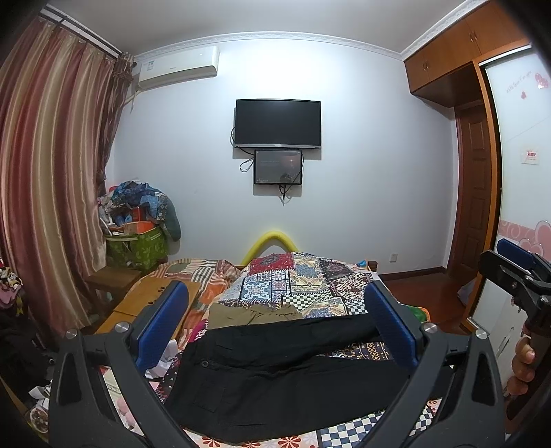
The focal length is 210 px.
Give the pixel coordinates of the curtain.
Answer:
[52, 172]

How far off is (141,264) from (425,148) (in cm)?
294.5

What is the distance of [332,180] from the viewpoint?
182.0cm

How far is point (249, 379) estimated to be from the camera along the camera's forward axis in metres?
0.38

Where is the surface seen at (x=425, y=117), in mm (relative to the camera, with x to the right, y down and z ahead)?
(1654, -1177, 1705)

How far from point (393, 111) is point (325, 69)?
2.614ft

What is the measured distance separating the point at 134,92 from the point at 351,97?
7.437 ft

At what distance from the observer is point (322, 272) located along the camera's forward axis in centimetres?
103.4

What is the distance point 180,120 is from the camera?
5.476 ft

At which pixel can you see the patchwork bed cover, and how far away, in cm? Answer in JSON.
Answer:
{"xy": [303, 286], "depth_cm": 92.0}

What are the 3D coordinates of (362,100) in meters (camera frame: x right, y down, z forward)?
(0.828, -1.183, 1.675)

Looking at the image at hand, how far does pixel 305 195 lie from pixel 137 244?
1474mm

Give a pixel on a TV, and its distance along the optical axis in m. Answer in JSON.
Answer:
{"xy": [277, 124], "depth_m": 1.641}

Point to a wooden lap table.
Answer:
[151, 298]

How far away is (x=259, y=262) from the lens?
1163mm

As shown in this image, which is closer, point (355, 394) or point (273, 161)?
point (355, 394)

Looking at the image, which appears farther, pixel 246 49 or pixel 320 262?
pixel 246 49

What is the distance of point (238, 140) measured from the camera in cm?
166.1

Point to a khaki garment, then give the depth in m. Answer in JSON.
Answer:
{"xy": [255, 314], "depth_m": 0.693}

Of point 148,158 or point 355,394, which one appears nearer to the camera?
point 355,394

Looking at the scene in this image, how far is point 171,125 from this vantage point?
1.67 meters

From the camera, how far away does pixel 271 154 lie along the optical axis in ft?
5.55
